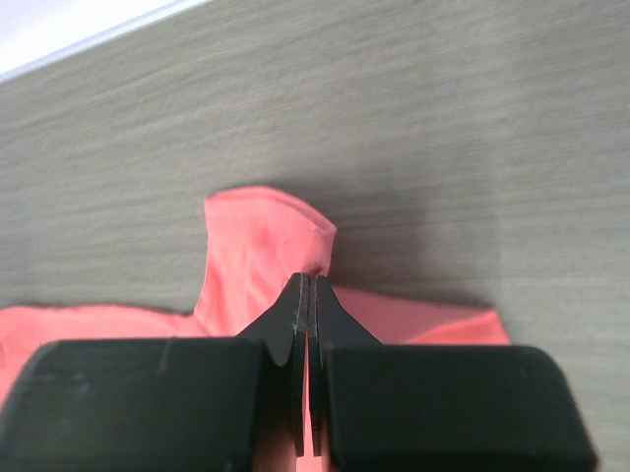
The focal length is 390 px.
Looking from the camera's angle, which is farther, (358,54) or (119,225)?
(119,225)

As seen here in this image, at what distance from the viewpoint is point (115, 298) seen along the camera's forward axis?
33.5 centimetres

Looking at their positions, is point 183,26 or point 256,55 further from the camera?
point 183,26

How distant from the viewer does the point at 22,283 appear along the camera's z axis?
15.41 inches

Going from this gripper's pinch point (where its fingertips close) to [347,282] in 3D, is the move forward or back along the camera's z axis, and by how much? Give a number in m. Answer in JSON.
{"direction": "forward", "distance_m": 0.094}

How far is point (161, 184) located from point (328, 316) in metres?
0.244

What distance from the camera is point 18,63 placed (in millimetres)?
354

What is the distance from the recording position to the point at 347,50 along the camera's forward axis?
22.8 cm

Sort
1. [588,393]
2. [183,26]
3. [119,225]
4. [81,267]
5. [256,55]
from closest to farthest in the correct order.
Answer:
[588,393] → [256,55] → [183,26] → [119,225] → [81,267]

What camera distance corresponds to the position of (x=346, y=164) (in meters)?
0.236

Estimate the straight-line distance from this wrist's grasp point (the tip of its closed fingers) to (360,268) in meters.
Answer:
0.094

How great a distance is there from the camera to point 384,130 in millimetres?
224

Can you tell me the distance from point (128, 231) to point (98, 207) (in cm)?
4.0

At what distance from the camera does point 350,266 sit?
0.241m

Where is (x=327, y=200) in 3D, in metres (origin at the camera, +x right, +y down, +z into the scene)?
(0.007, -0.022, 0.243)

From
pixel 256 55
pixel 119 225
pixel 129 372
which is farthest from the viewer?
pixel 119 225

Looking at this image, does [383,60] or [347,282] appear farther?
[347,282]

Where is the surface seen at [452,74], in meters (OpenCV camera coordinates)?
(0.073, -0.087, 0.206)

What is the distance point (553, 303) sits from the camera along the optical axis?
0.647 feet

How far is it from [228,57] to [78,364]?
268mm

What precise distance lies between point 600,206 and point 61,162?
0.406 metres

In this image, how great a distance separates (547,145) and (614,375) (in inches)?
4.70

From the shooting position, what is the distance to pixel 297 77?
0.243 metres

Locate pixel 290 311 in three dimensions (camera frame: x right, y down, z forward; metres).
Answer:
(-0.007, 0.020, 0.100)

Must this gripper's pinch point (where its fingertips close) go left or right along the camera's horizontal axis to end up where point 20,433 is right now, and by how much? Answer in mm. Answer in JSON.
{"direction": "left", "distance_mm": 20}

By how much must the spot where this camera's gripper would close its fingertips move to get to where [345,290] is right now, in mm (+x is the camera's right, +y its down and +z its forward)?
(21, 17, 94)

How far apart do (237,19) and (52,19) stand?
0.556 ft
